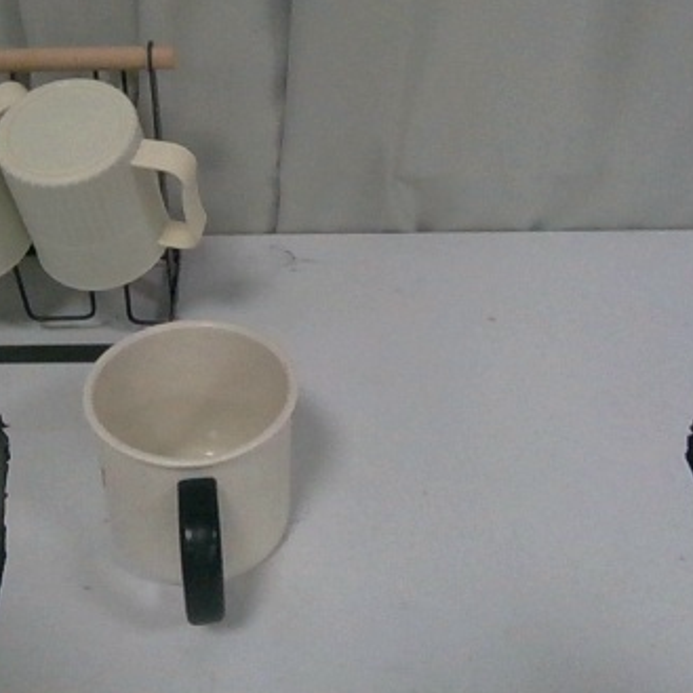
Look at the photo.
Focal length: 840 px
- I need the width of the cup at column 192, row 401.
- 3.2 inches.
